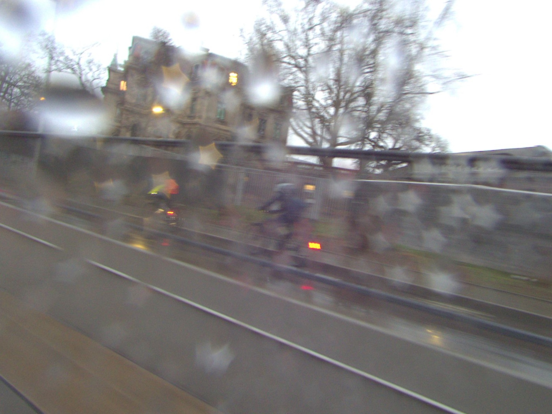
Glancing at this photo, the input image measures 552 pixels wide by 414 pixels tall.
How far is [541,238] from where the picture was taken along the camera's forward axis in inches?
321

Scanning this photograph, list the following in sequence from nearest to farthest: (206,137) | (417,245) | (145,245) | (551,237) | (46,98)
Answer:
(145,245) → (551,237) → (417,245) → (46,98) → (206,137)

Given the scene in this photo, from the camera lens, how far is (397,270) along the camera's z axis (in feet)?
27.7

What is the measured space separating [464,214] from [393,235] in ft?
8.73

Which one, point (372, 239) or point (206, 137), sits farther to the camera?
point (206, 137)

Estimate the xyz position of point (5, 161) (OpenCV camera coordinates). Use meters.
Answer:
(-4.18, -0.68, 5.42)

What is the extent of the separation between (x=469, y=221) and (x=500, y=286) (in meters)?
2.05

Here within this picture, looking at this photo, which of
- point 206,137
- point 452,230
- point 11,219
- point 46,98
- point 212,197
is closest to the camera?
point 11,219

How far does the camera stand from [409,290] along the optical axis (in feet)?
22.2

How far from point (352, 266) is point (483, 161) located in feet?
110

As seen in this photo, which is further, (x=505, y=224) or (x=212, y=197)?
(x=212, y=197)

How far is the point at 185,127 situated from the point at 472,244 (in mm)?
48459

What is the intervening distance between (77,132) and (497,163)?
40.3m

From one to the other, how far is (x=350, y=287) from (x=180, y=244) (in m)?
7.31

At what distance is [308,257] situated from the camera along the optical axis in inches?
280

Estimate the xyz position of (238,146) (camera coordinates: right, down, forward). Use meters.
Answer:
(-3.51, -5.50, 32.48)

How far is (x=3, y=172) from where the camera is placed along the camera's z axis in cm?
532

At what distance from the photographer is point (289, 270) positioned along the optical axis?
22.4ft

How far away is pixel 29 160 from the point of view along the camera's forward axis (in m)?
4.88

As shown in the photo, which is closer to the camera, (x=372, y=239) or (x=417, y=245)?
(x=372, y=239)

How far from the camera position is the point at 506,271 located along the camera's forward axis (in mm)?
8664

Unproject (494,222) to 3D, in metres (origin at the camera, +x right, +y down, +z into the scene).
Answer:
(5.78, 0.40, 8.82)

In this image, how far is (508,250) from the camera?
8638 millimetres
